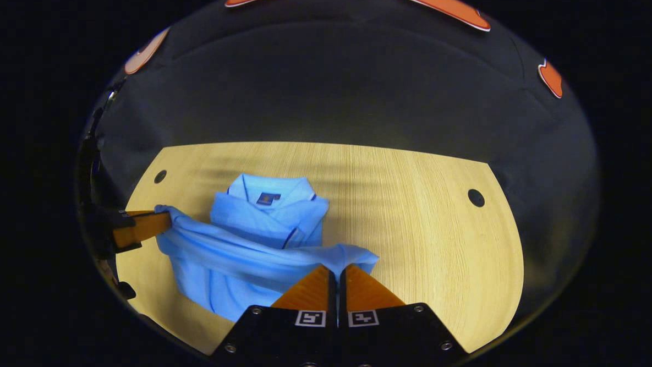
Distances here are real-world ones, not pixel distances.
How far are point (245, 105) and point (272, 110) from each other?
2.33 inches

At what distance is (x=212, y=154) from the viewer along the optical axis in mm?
405

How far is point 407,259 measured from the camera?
23.1 cm

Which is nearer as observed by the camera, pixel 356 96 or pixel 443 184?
pixel 356 96

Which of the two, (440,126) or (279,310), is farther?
(440,126)

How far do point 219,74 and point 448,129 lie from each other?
0.471 m

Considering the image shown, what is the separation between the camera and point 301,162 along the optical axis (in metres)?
0.381

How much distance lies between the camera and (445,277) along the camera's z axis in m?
0.199

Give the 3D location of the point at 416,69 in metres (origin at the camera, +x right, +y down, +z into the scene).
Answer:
(0.137, -0.203, 0.192)

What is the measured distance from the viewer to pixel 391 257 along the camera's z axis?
0.236 metres

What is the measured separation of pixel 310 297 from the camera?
0.085m

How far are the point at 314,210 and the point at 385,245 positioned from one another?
0.130 m

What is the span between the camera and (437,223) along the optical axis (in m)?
0.272

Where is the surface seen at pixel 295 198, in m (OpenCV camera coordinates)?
(-0.052, 0.030, 0.300)

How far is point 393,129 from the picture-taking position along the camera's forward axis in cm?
33.7

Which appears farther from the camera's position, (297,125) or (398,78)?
(297,125)

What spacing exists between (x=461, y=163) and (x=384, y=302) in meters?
0.484
